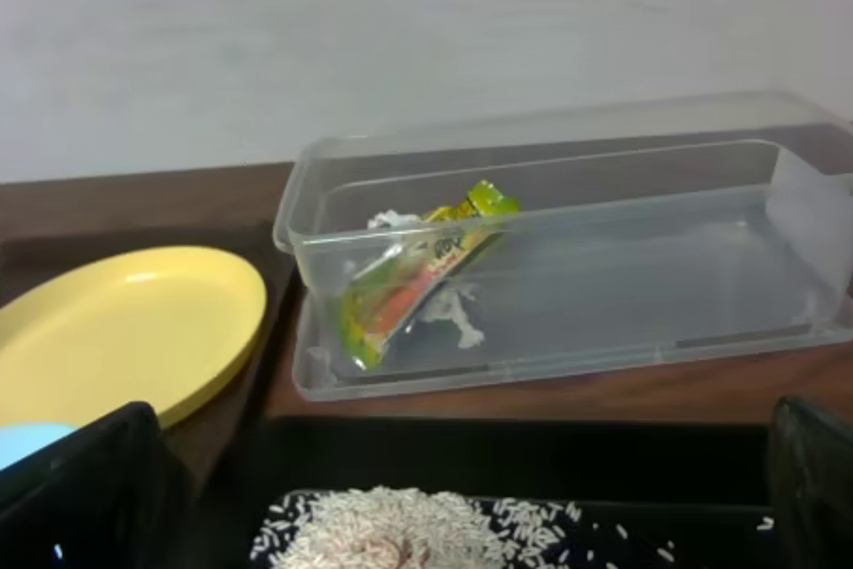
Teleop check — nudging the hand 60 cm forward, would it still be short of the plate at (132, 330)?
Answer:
No
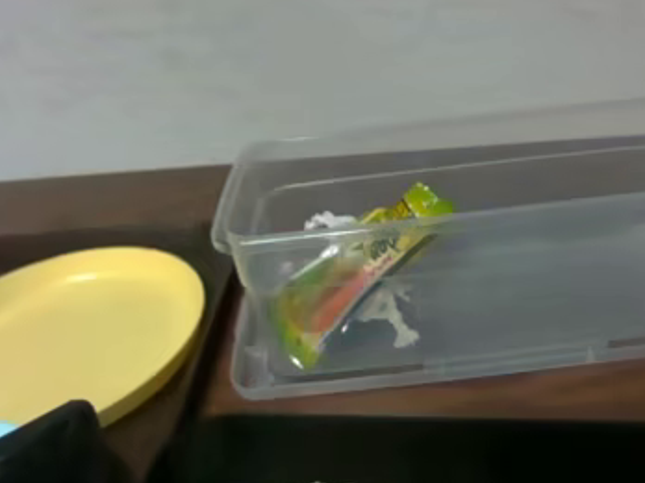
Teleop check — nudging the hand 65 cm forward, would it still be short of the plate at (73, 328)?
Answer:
No
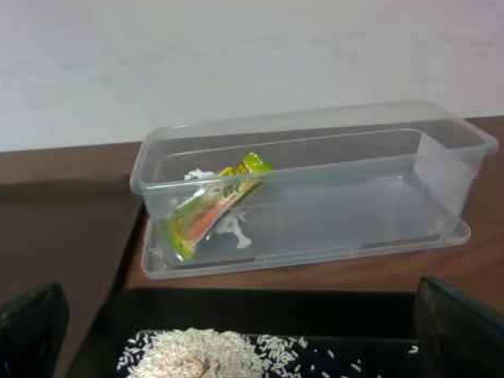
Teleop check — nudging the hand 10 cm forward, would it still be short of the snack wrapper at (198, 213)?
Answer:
Yes
